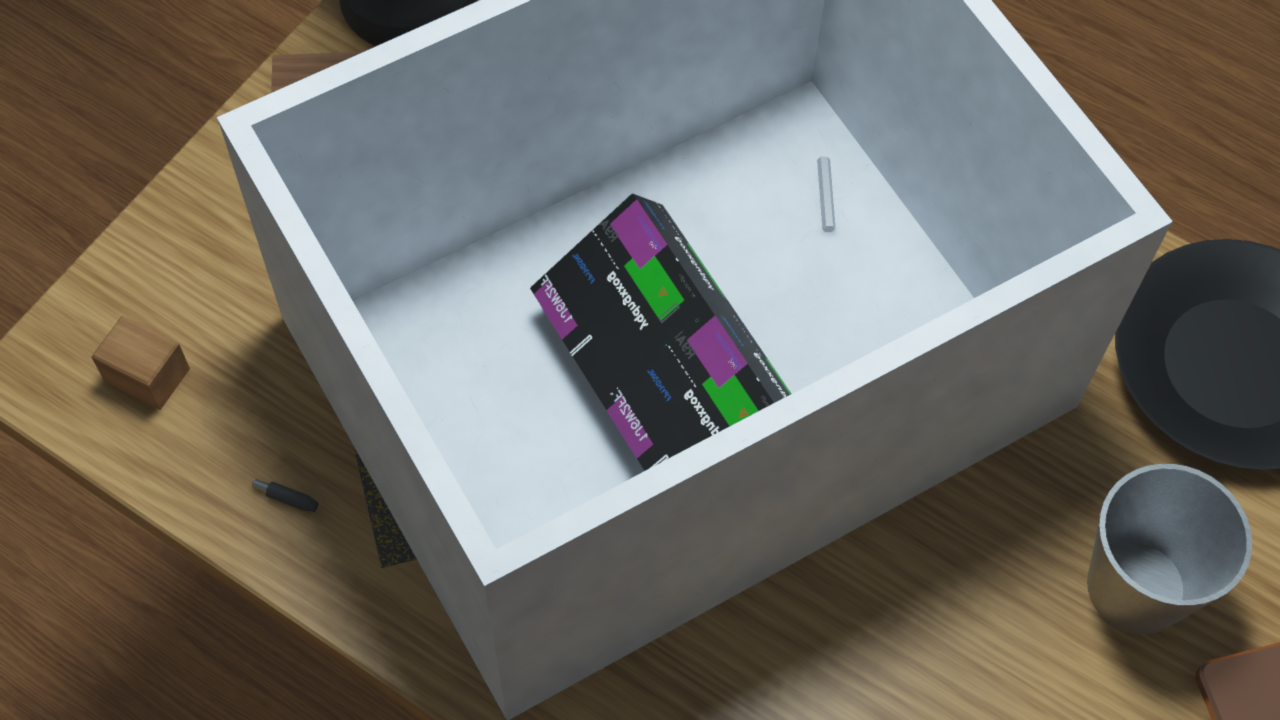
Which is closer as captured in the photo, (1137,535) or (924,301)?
(1137,535)

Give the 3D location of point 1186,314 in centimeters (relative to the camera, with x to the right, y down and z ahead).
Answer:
(34.6, -2.9, 118.8)

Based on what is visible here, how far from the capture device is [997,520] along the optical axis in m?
1.126

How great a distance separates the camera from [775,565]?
109.5 cm

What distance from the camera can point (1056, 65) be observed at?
6.965 feet

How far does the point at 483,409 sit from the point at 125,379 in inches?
8.51

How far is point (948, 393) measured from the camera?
100.2 cm

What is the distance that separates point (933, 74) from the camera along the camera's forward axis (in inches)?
43.34

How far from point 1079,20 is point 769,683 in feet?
4.241

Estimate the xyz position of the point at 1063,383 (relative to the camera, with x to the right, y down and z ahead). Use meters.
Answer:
(0.249, 0.014, 1.102)

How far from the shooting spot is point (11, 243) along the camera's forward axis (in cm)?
199.6

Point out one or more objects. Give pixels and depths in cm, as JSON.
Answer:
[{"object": "cup", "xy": [1166, 548], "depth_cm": 110.8}, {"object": "block", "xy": [141, 362], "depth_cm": 112.5}]

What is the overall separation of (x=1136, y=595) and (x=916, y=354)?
0.211m

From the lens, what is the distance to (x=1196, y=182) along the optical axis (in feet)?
6.739

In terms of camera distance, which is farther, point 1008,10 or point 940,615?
point 1008,10

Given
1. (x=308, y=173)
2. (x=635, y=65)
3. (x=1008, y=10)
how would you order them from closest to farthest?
(x=308, y=173) < (x=635, y=65) < (x=1008, y=10)

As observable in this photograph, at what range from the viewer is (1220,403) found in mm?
1160

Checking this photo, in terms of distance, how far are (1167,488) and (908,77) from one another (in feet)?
0.944
